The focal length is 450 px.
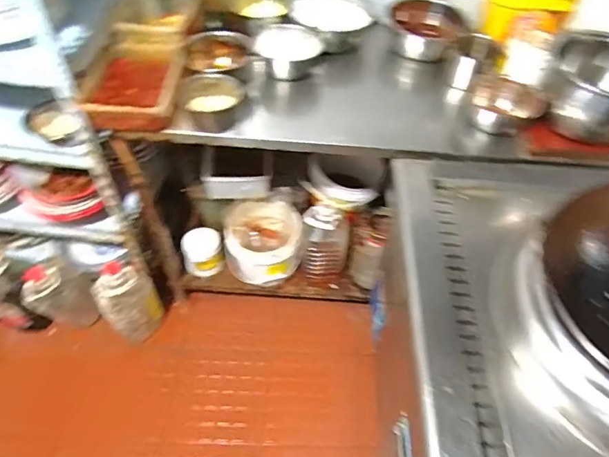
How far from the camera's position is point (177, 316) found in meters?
1.652

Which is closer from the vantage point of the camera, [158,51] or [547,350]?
[547,350]

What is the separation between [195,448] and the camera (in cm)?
142.3

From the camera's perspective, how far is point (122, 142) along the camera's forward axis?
108.6cm

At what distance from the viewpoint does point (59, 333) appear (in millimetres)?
1649

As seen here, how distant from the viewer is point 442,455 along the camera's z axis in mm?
622

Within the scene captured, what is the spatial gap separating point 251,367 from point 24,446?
738mm

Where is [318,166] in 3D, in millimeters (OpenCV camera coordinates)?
(50, -211, 1535)

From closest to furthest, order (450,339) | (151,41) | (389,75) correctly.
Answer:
(450,339) < (151,41) < (389,75)

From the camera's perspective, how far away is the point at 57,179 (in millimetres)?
1369

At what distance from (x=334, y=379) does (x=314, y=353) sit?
0.115 m

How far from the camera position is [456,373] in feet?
2.287

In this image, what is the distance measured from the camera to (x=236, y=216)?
1.479 metres

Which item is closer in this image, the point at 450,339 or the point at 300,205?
the point at 450,339

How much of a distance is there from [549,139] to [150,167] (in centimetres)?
115.5

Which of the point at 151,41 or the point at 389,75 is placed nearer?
the point at 151,41

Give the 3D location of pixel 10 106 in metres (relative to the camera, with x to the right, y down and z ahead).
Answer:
(-0.794, -0.329, 1.261)

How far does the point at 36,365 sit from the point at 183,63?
121.8cm

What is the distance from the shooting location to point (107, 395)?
1566mm

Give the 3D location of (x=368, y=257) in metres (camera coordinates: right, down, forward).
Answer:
(0.212, 0.096, 1.447)

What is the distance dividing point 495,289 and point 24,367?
1.605 metres

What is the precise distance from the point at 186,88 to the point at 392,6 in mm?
691

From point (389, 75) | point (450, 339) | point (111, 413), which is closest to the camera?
point (450, 339)
